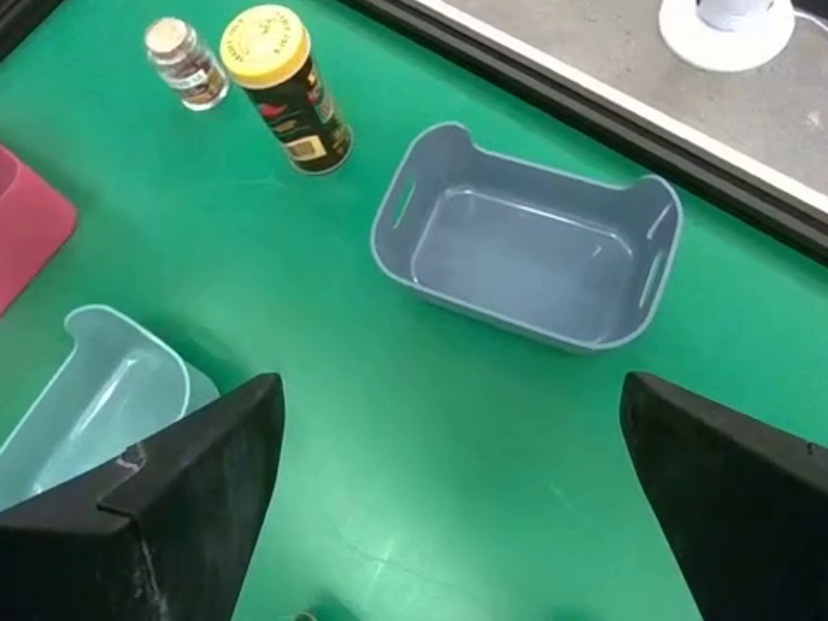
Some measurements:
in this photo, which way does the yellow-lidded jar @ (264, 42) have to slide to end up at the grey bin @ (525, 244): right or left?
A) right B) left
A) right

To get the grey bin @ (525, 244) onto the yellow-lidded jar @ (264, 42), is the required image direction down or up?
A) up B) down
A) up

